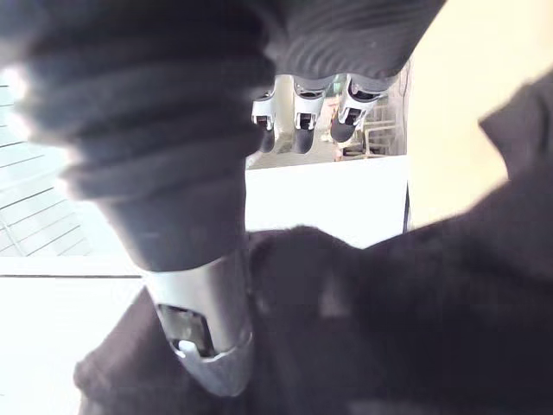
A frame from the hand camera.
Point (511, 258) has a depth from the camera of 87 mm.
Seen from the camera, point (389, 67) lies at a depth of 80 mm.
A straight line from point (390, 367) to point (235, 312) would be 49 mm long.
